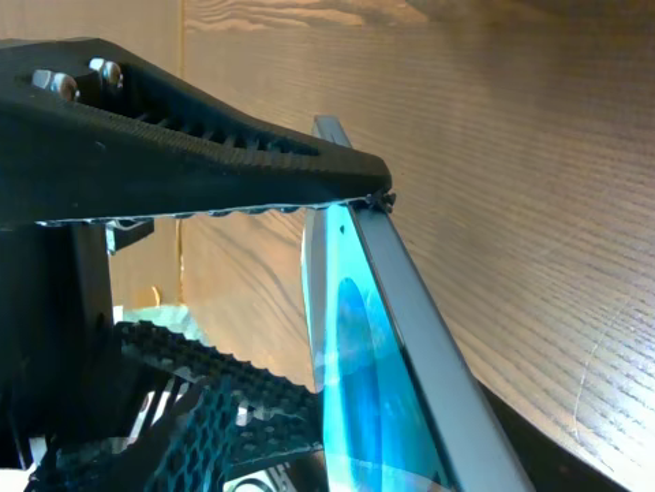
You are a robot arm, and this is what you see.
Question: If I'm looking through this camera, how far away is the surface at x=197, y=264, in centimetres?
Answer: About 68.9 cm

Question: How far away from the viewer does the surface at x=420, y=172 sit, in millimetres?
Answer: About 264 mm

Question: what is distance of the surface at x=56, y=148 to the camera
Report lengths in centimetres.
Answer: About 6.0 cm

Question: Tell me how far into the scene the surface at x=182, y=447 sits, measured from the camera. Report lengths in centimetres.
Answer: About 9.0 cm

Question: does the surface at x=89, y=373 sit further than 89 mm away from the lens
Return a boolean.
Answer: True

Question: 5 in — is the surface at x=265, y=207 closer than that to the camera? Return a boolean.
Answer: True

